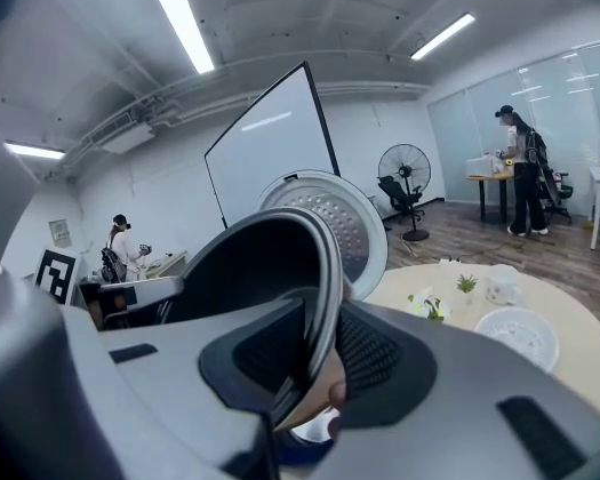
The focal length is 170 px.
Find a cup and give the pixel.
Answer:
(501, 286)

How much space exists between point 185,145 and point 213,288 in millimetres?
3515

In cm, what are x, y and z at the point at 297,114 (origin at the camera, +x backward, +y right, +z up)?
(-61.5, -2.2, 52.4)

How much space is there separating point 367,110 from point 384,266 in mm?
3868

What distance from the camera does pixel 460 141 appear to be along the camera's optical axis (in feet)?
7.41

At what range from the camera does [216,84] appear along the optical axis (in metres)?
2.10

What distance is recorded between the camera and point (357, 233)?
26.8 cm

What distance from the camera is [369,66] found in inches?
89.23

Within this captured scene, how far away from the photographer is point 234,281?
0.682 ft

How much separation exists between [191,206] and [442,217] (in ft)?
15.08

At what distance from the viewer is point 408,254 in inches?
78.21

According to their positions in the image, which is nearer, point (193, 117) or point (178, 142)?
point (193, 117)

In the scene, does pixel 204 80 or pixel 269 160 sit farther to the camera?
pixel 204 80

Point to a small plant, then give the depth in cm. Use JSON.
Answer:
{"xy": [466, 286], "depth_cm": 37.4}

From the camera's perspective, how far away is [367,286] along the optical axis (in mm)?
278

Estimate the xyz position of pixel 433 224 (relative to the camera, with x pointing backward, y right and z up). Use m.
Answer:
(-2.457, 2.306, 0.212)

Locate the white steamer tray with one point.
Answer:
[518,334]

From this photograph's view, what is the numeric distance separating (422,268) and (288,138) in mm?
830

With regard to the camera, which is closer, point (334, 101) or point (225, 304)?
point (225, 304)

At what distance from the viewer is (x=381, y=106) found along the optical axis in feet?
9.01
